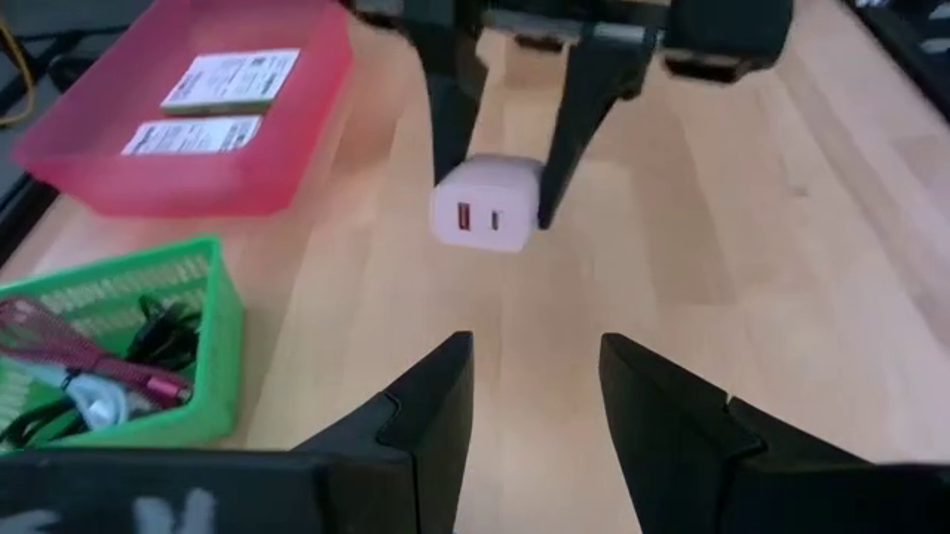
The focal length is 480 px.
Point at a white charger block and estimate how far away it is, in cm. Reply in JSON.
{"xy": [483, 214], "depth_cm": 19.8}
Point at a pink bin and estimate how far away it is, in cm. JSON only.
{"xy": [239, 183], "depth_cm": 33.5}
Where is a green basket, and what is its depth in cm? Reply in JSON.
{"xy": [175, 272], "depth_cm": 28.6}
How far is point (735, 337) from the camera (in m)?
0.269
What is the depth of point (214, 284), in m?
0.260
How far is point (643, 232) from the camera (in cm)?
32.0
